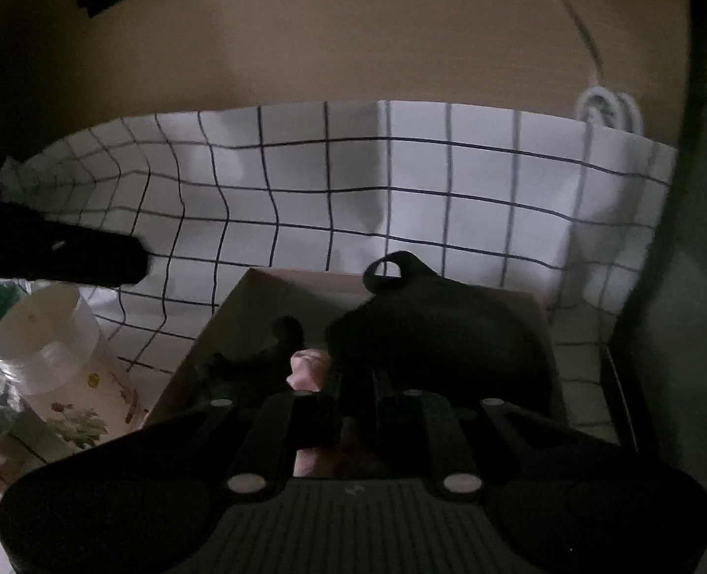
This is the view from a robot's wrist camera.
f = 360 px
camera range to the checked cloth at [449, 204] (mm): 256
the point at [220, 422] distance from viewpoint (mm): 74
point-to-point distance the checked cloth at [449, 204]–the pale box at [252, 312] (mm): 156
